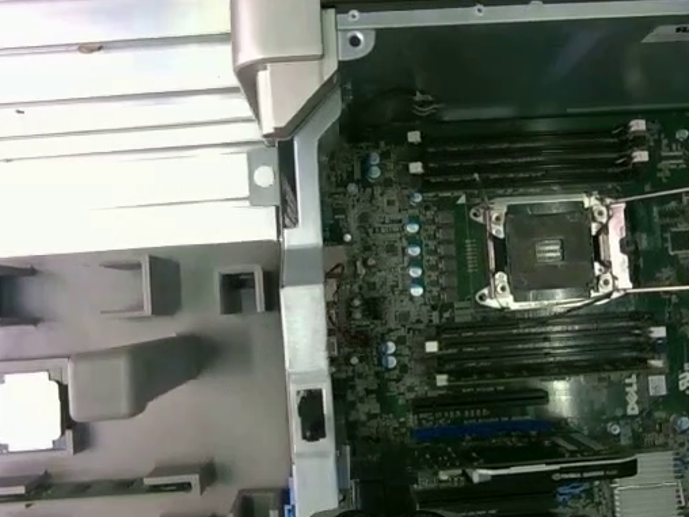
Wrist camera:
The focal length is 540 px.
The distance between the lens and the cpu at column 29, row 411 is 34.2 cm.
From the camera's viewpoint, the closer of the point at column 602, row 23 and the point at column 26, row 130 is the point at column 602, row 23.
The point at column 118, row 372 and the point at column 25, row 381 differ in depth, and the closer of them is the point at column 118, row 372.
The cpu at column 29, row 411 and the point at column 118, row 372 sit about 16.9 cm from each other.
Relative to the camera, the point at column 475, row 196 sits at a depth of 36.1 cm.
